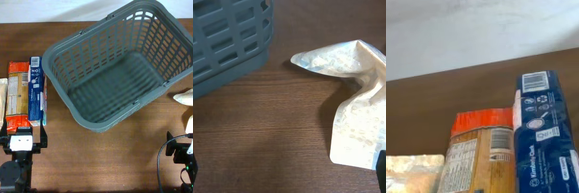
nearer the camera? the spot at pixel (x=492, y=177) or the spot at pixel (x=445, y=87)
The spot at pixel (x=492, y=177)

i need the depth for the spot at pixel (x=473, y=153)
Give it in millimetres. No need to be exact.
355 millimeters

Distance from the spot at pixel (x=521, y=43) to the spot at pixel (x=490, y=54), in millimetres? No need to be exact.
68 millimeters

Work out how far the spot at pixel (x=488, y=155) is from the camera's viewpoint. Give it in millimetres. No need to be exact.
345 millimeters

Camera distance of the spot at pixel (x=480, y=142), in millimetres? No need to be exact.
367 millimeters

What is the Euclidean distance between the spot at pixel (x=480, y=142) and the spot at pixel (x=488, y=155), in millimetres? No need to be exact.
26 millimeters

